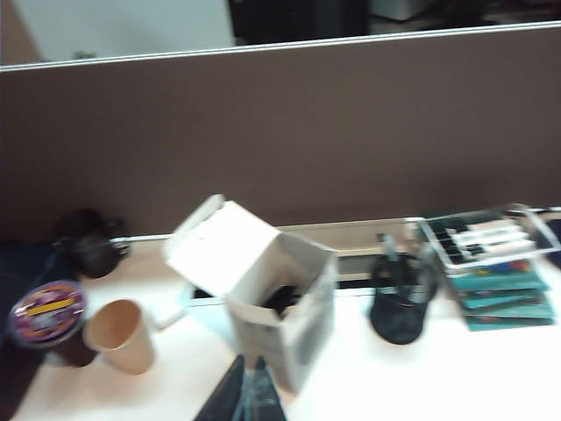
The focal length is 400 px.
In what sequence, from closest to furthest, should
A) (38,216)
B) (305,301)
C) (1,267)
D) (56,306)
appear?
(305,301) < (56,306) < (1,267) < (38,216)

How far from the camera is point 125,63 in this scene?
52.0cm

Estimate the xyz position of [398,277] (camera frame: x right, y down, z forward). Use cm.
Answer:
(15.1, 9.0, 54.6)

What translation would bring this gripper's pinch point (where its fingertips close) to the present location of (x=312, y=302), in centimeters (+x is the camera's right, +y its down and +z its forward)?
(3.8, 6.7, 36.8)

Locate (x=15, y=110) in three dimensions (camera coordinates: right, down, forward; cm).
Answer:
(-38.1, -14.1, 55.7)

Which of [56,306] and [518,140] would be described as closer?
[56,306]

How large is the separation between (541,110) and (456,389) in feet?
1.352

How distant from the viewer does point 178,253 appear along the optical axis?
470mm

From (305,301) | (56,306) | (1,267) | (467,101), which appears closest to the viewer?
(305,301)

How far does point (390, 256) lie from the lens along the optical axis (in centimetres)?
55.6

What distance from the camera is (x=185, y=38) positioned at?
2036 mm

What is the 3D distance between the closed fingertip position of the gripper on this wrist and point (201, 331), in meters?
0.548

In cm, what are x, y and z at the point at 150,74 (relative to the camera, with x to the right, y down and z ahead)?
(-18.2, -18.2, 52.9)

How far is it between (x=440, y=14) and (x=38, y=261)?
3.420 m

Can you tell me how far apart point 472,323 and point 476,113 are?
30.6cm

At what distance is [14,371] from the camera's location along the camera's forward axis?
0.532 metres

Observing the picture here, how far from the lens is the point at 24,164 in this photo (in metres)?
0.620

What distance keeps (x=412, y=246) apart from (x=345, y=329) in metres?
0.206

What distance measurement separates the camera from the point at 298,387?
52.1cm

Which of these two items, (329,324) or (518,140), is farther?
(518,140)

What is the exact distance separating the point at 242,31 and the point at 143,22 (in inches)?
32.44

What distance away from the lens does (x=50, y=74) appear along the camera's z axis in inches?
20.72

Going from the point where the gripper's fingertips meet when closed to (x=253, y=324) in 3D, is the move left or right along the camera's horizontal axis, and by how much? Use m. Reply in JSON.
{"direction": "left", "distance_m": 0.028}

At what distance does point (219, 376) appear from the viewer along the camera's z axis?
555mm

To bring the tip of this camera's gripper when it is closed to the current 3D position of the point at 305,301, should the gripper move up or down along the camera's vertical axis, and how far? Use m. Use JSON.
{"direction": "down", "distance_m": 0.062}

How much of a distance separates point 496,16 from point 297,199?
9.989 ft

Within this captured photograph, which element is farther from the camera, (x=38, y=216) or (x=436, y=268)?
(x=38, y=216)
